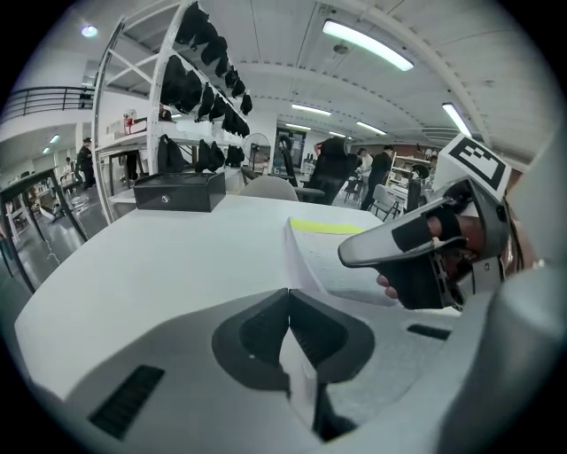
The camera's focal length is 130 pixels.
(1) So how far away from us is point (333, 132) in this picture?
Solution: 4.78 m
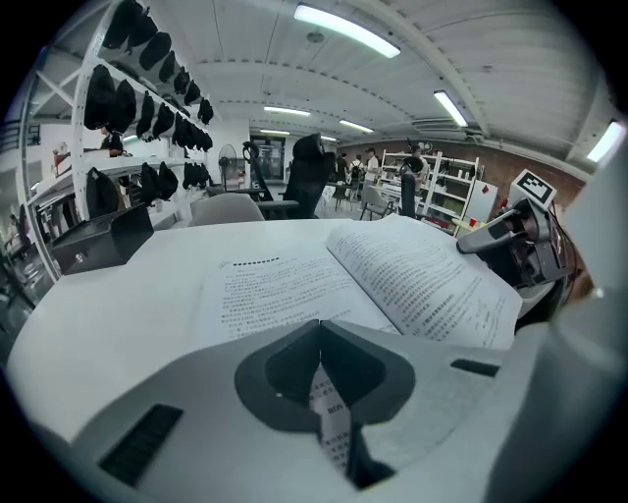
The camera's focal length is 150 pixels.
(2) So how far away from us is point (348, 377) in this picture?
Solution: 0.07 m
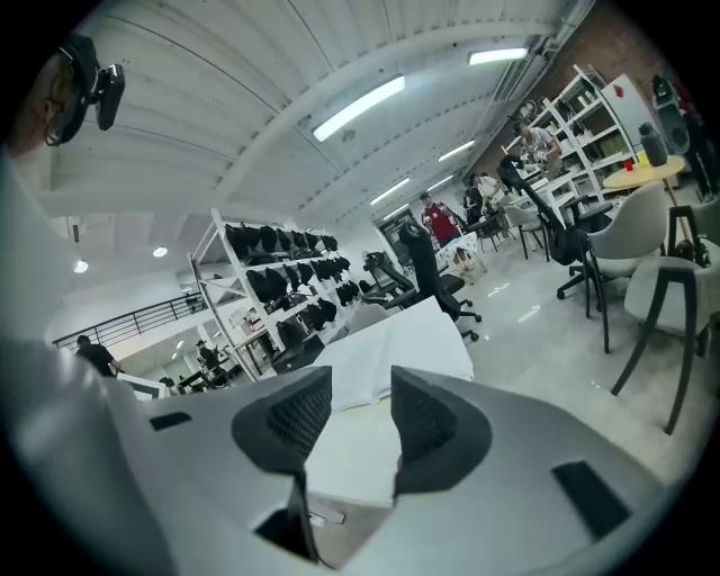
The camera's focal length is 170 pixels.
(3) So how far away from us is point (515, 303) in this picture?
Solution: 1.25 m
